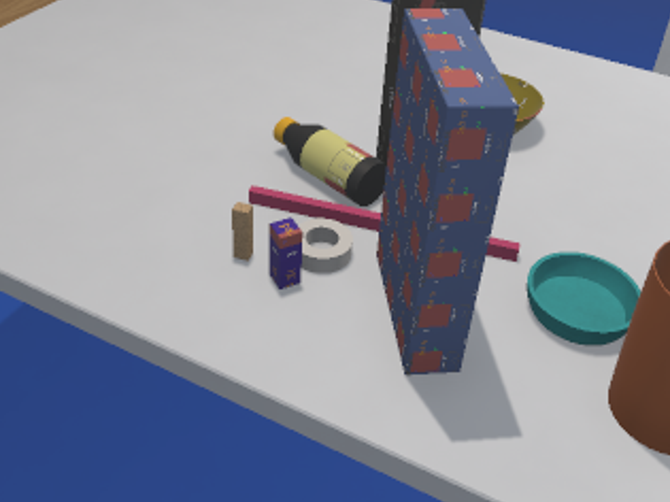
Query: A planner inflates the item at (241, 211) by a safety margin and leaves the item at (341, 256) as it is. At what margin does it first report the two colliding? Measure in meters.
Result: 0.036
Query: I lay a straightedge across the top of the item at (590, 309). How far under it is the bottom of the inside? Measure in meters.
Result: 0.022
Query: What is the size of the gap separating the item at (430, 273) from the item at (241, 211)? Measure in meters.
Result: 0.118
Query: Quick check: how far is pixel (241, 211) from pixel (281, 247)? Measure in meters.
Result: 0.055
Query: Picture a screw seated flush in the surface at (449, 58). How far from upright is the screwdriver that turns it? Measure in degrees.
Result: 0
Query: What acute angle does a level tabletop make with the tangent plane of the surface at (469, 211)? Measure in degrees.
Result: 90
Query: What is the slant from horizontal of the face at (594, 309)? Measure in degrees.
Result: 0
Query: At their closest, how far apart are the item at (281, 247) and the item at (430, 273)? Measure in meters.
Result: 0.076
